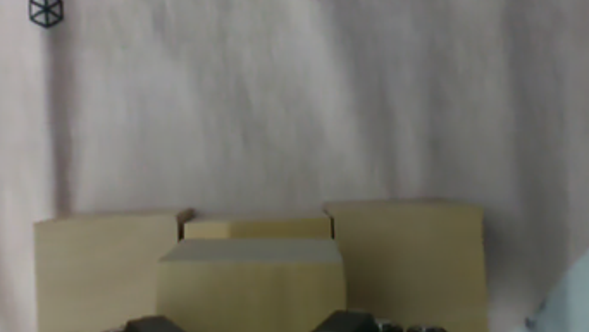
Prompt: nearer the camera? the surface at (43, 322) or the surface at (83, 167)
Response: surface at (43, 322)

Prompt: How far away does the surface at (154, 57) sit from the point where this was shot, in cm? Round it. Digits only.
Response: 38

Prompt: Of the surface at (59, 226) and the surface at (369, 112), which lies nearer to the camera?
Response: surface at (59, 226)

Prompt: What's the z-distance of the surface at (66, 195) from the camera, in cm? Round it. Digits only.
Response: 37

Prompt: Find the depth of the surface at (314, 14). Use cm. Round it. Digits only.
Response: 38

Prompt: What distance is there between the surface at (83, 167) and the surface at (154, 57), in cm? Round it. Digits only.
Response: 6

